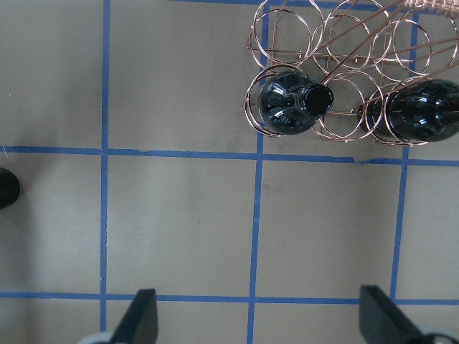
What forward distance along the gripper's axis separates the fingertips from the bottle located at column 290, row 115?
19.4 cm forward.
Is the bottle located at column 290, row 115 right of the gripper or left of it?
Should be right.
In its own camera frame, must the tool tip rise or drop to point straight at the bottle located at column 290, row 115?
It's up.
